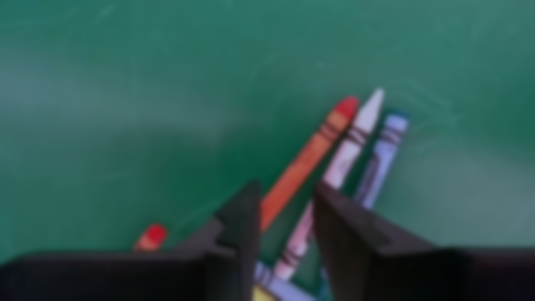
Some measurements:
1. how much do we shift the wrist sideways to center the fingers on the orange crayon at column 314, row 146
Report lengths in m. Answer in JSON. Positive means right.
{"right_m": 0.010}
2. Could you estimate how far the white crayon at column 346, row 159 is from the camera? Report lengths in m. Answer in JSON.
{"answer_m": 0.115}
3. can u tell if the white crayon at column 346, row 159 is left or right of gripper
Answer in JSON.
{"answer": "right"}
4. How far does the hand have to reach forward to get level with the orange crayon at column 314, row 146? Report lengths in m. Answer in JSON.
{"answer_m": 0.013}
